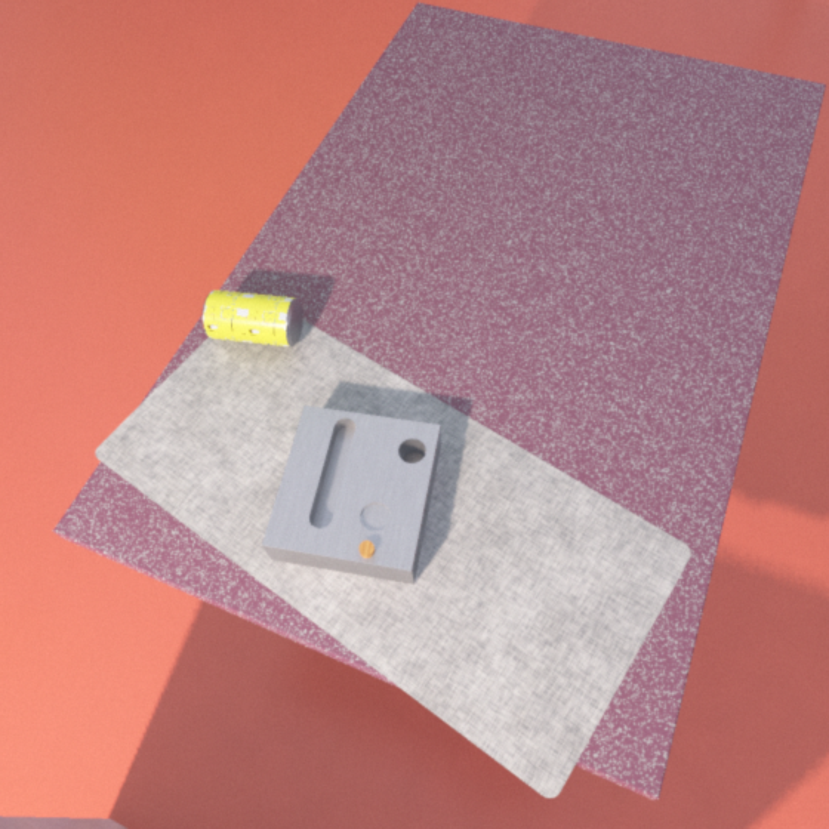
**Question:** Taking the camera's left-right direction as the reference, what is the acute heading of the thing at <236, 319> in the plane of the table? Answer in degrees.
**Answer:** 9

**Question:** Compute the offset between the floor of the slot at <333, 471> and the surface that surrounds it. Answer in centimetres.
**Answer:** 2.3

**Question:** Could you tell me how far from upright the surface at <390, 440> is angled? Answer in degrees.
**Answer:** 90

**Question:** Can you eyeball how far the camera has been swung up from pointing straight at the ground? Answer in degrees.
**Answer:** 30

